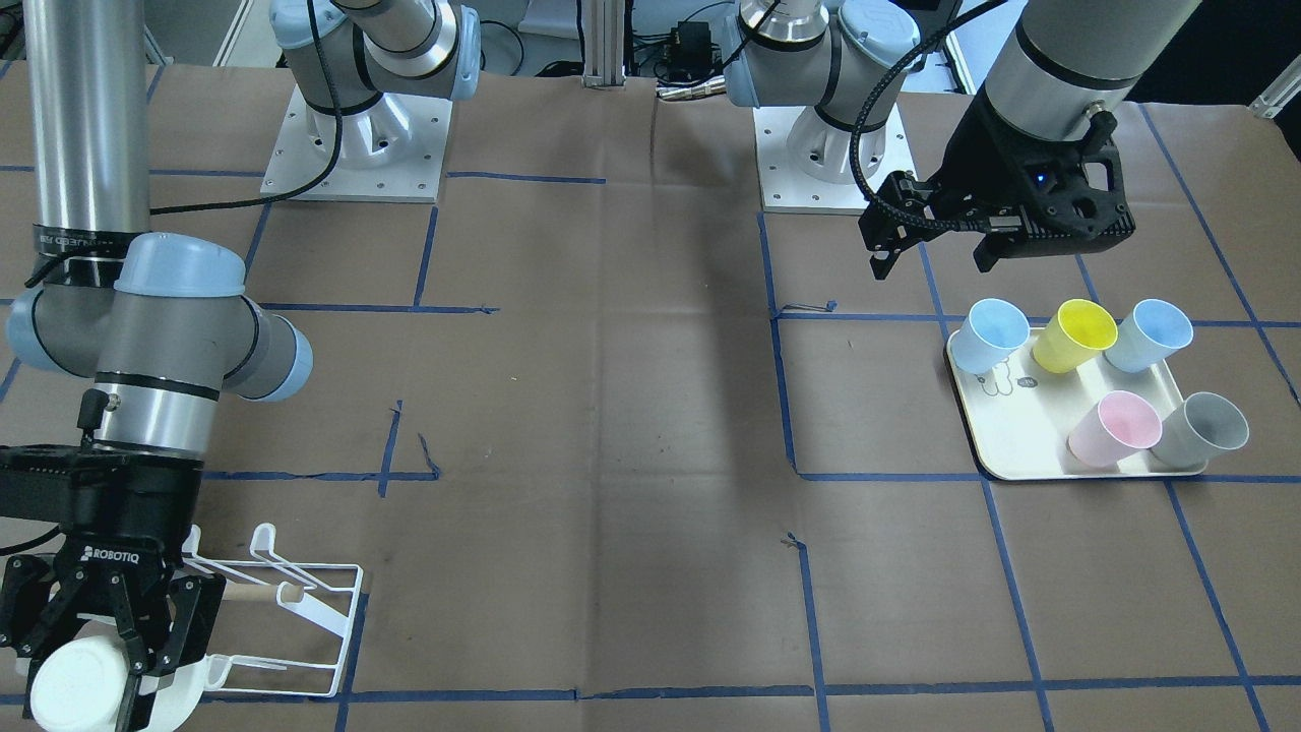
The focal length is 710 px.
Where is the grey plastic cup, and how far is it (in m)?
(1202, 427), 0.879 m
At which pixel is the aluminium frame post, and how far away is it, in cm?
(603, 20), 109.0 cm
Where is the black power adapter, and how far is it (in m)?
(690, 40), 2.235 m
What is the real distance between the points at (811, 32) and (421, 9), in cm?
47.2
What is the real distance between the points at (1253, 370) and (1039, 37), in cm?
87.7
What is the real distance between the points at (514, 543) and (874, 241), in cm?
51.9
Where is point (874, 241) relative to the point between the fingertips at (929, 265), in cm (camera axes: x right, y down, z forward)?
-6.5, -0.9, -6.2
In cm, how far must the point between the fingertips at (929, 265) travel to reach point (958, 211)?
9.1
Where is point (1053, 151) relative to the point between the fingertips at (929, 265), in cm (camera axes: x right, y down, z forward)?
1.0, -4.4, -16.6
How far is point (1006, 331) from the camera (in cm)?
92.0
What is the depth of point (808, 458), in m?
0.882
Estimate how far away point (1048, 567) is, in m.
0.828
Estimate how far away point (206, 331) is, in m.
0.500
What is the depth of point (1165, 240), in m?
1.088
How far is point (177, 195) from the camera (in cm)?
103.8
